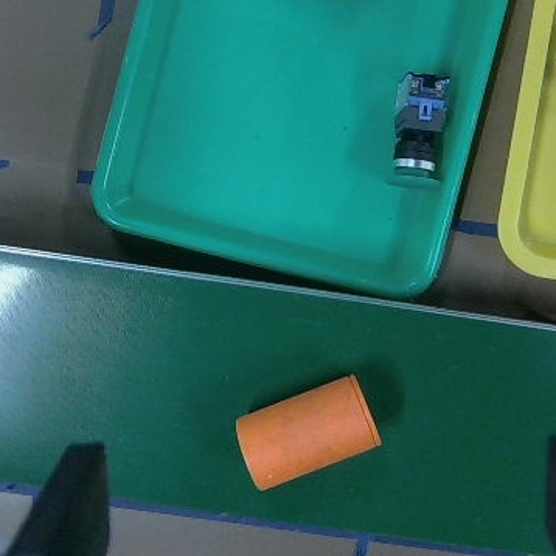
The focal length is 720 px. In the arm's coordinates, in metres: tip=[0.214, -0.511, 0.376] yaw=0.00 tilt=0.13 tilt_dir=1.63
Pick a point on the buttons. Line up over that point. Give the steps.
Buttons: pixel (420, 126)
Where the gripper would land: (293, 303)
Gap right in the image: about 0.090 m
Gap up in the image: about 0.117 m
Image right, in the arm's axes = (cos(yaw), sin(yaw)) = (cos(0.00), sin(0.00)) = (1.000, 0.000)
Image up, in the arm's axes = (-sin(yaw), cos(yaw)) = (0.000, 1.000)
Move = gap right * image right + gap up * image up = 0.090 * (1.000, 0.000) + 0.117 * (0.000, 1.000) = (0.090, 0.117) m
Target = tip + move = (0.214, -0.511) + (0.090, 0.117) = (0.304, -0.394) m
Distance to move = sqrt(0.090^2 + 0.117^2) = 0.148 m
Already lined up (within 0.02 m)? 0.148 >= 0.02, so no
